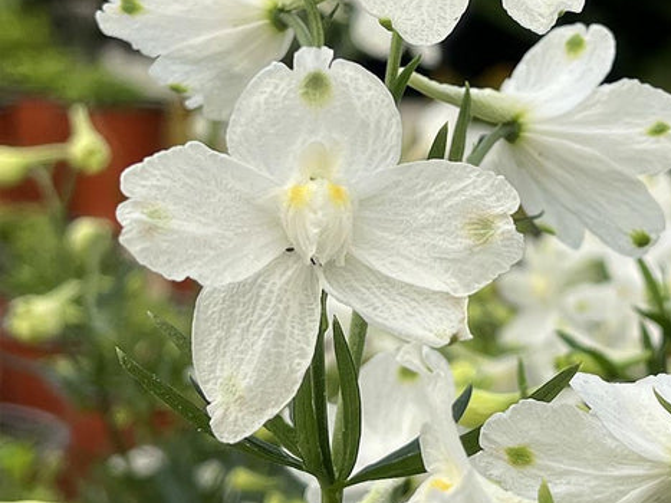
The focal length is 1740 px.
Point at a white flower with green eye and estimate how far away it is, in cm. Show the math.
Location: (312, 230)
Edges: (154, 270), (502, 178)
Size in pixels = sqrt((502 - 154)^2 + (270 - 178)^2) = 360 px
Physical size ≈ 3.6 cm
Depth = focal length * physical size / size in pixels = 1740 * 3.6 / 360 = 17.4 cm
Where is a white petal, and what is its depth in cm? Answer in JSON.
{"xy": [563, 457], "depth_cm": 17.5}
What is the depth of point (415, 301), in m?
0.174
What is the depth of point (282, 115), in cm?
17.3
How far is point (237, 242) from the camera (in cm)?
17.4
